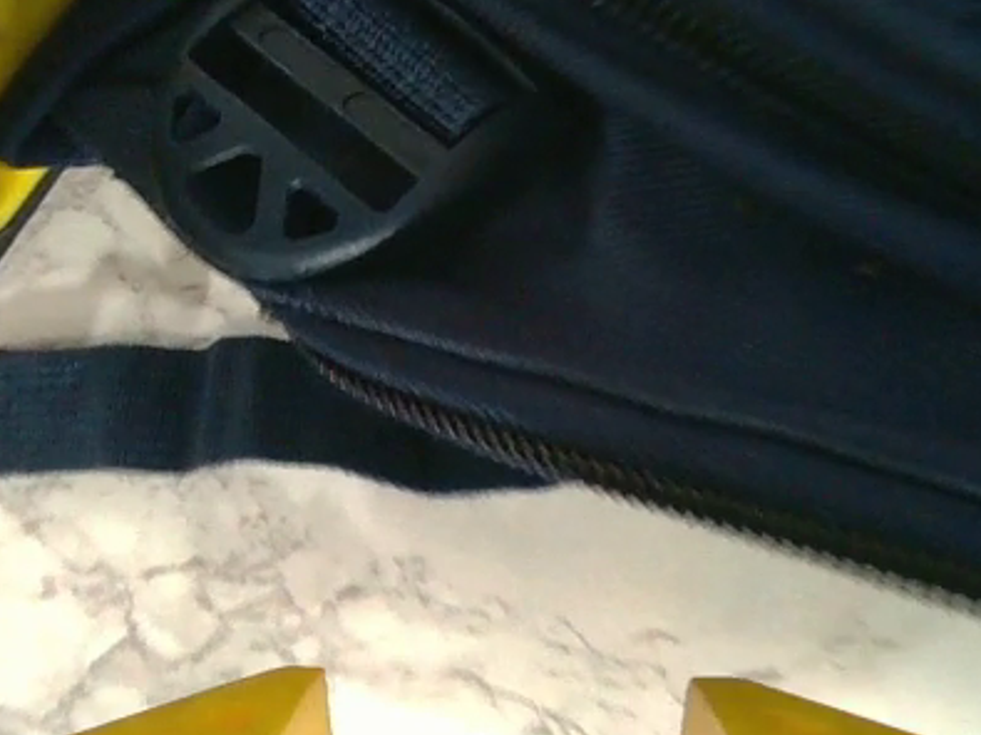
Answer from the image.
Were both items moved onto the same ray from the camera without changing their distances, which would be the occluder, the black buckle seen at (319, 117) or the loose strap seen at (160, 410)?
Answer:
the black buckle
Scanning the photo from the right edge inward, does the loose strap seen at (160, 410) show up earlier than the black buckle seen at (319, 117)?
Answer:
no
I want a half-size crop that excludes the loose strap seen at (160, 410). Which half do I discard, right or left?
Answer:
left
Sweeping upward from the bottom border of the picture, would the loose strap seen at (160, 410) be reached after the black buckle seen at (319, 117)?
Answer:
no
